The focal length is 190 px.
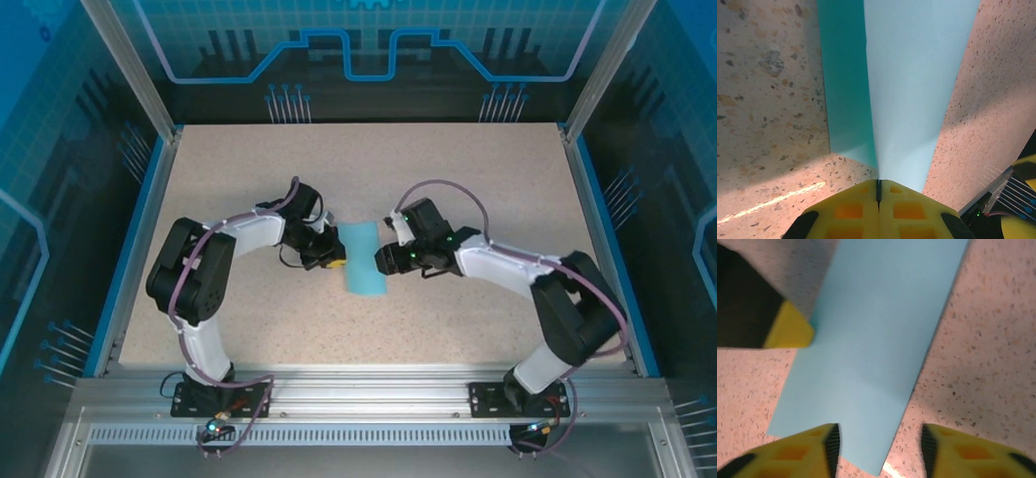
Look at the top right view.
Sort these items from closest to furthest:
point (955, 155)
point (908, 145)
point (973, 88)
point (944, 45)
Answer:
point (944, 45) < point (908, 145) < point (973, 88) < point (955, 155)

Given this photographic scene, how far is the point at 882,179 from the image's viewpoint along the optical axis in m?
0.139

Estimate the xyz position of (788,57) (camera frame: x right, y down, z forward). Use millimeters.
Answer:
(-31, -22, 68)

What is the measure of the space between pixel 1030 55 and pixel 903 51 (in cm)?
22.1

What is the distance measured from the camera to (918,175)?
177 millimetres

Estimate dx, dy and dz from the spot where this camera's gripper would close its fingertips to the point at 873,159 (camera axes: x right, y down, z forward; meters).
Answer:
(-0.003, -0.009, 0.028)

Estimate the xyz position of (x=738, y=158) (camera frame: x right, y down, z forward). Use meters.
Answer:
(-0.052, 0.015, 0.073)

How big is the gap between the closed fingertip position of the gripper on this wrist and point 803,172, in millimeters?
38

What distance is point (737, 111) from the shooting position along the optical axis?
66 millimetres

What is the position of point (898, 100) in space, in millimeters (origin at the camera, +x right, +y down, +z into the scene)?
(13, -10, 110)

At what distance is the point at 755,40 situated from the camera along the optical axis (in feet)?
0.197

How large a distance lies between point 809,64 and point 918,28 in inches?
2.21

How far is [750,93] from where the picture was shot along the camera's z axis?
0.066 metres

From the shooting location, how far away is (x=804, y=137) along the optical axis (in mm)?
87

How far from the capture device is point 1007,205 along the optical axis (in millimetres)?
682

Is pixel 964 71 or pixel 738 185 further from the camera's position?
pixel 964 71

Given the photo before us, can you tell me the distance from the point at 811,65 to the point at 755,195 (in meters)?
0.062

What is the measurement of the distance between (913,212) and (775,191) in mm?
64

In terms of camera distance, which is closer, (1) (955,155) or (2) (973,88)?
(2) (973,88)

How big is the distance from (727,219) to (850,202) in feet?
0.184

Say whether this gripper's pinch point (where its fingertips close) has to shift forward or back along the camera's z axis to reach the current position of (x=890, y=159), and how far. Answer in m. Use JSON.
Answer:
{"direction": "forward", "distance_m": 0.040}

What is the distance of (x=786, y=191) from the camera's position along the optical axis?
3.70 inches

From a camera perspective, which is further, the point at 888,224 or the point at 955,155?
the point at 955,155

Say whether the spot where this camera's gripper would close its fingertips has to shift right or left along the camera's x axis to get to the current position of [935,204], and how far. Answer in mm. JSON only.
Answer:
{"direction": "right", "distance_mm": 19}

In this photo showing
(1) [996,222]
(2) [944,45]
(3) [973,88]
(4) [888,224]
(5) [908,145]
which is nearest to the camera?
(4) [888,224]

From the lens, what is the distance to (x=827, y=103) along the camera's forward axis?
85 mm
